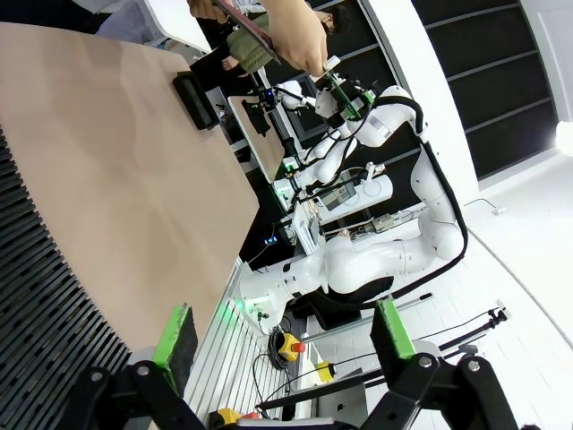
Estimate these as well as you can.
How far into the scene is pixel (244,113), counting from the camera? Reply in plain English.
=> The z-distance from the camera to pixel (244,113) is 2.043 m.
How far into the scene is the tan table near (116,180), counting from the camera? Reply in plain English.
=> The z-distance from the camera to the tan table near (116,180) is 0.452 m.
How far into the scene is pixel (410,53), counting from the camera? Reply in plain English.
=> The z-distance from the camera to pixel (410,53) is 4.159 m.
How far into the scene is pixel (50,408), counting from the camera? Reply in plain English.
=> The z-distance from the camera to pixel (50,408) is 0.189 m.
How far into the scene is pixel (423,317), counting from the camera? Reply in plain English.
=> The z-distance from the camera to pixel (423,317) is 3.214 m.
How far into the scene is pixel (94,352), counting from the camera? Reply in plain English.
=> The z-distance from the camera to pixel (94,352) is 0.272 m.
